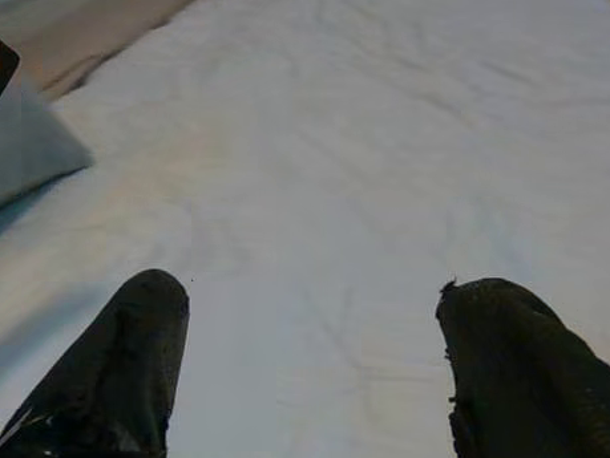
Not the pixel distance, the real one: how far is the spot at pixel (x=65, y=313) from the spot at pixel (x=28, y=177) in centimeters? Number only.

15.8

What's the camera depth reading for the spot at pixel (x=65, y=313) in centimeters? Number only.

32.9

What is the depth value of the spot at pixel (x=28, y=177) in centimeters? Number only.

42.8

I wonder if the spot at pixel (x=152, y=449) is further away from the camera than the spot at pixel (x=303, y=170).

no

